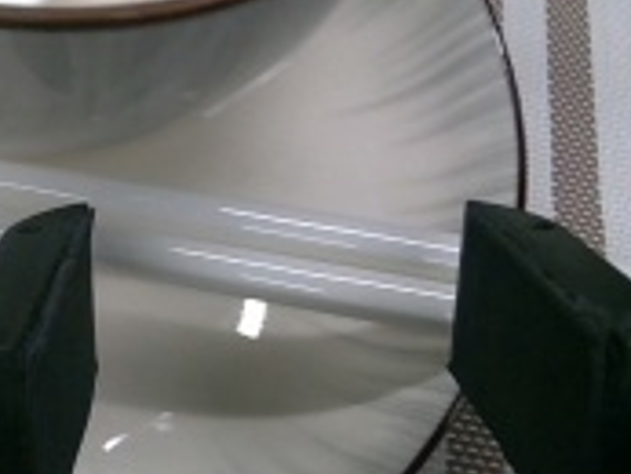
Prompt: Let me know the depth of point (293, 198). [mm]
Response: 151 mm.

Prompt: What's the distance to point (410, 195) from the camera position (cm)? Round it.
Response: 15 cm.

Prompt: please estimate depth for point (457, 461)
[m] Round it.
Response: 0.15 m.

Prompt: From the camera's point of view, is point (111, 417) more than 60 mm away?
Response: Yes.

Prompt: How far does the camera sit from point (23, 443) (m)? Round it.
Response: 0.07 m.

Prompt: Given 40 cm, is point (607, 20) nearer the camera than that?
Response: Yes.

